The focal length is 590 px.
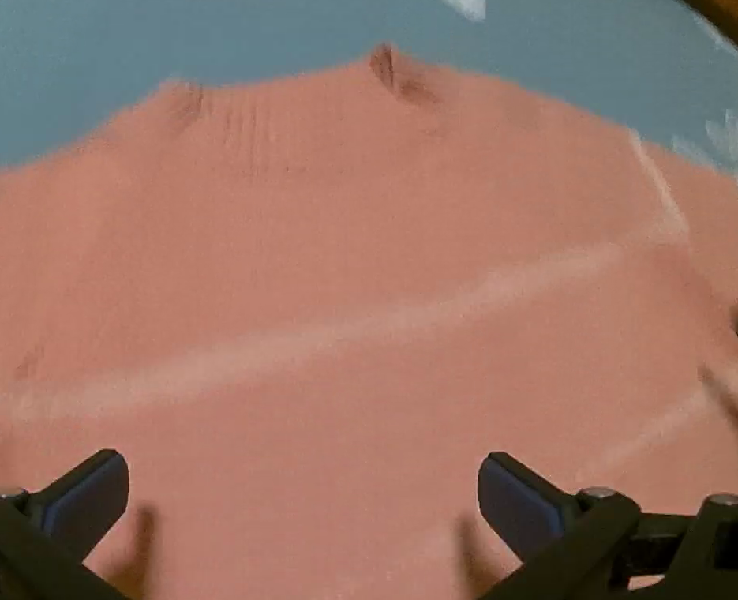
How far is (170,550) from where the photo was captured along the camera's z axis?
0.511 ft

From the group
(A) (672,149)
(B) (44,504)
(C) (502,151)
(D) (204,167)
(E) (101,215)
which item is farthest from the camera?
(A) (672,149)

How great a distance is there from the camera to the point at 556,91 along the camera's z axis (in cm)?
41.1

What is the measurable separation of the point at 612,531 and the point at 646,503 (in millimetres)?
135

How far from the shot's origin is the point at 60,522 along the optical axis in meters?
0.102

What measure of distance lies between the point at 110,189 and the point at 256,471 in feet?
0.473

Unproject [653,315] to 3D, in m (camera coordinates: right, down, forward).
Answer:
(0.140, 0.007, 0.266)

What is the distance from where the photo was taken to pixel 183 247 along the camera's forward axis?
22.9cm

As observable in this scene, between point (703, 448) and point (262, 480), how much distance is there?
0.615 ft

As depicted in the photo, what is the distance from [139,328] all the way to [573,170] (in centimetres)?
25.5

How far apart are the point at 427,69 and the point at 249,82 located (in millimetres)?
110

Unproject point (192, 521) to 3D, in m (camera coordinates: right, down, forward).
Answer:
(-0.052, 0.067, 0.163)

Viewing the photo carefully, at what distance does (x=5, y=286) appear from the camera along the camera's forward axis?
195 mm

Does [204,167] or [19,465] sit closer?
[19,465]

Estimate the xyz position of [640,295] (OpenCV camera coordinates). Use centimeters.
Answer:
(13.6, -0.3, 27.3)

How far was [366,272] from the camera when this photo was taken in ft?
0.796

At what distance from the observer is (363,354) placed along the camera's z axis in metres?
0.217

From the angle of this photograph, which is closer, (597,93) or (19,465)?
(19,465)

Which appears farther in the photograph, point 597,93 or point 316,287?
point 597,93

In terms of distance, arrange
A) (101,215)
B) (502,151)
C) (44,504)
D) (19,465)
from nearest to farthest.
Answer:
(44,504), (19,465), (101,215), (502,151)

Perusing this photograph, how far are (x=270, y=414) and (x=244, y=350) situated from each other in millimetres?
27

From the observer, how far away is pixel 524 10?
0.518 meters

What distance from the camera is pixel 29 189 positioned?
229 millimetres
